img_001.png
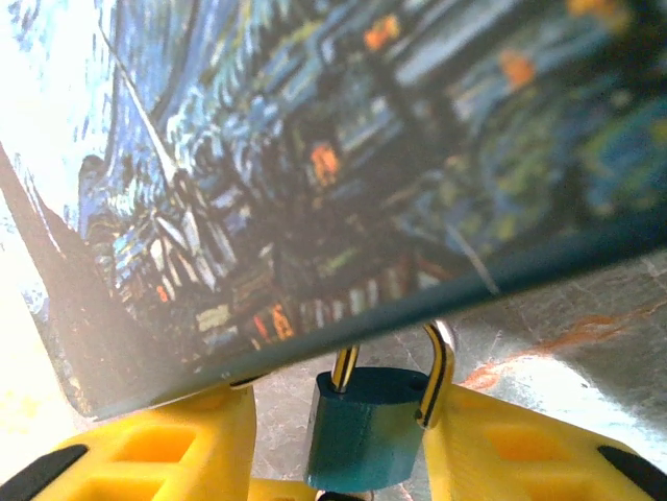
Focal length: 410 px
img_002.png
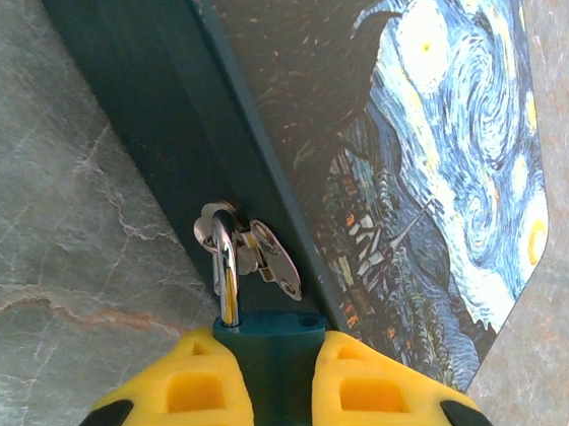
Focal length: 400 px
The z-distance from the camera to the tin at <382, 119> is 9.3 centimeters.
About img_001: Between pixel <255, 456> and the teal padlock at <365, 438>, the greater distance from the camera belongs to pixel <255, 456>.
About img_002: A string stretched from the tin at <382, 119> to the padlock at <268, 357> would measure 5.9 centimeters.
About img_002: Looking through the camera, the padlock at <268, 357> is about 8.2 centimeters away.
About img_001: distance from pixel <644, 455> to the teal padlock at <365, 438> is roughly 6.5 centimeters
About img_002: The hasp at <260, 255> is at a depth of 9.4 centimeters.
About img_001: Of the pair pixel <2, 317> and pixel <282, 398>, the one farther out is pixel <2, 317>.
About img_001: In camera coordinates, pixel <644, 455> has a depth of 9.1 centimeters.
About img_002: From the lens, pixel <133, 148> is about 12.5 centimeters away.
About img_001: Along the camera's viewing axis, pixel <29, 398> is 53.2 centimeters out.
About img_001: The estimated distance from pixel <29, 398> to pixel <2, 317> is 11.2 centimeters.
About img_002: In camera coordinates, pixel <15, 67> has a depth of 10.9 centimeters.
